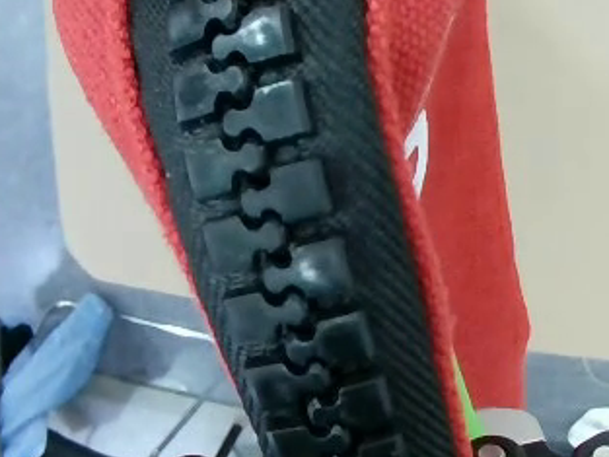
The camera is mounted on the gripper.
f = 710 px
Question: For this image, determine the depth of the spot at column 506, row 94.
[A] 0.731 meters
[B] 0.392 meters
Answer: B

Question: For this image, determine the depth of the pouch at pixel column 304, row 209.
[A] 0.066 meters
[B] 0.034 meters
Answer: A

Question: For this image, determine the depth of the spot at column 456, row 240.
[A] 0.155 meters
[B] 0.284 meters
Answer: A

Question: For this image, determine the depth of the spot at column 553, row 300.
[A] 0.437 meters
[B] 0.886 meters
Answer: A

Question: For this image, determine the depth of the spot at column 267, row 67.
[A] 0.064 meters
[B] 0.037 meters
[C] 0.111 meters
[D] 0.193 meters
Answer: A

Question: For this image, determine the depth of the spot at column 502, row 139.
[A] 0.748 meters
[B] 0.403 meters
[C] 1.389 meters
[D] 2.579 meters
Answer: B

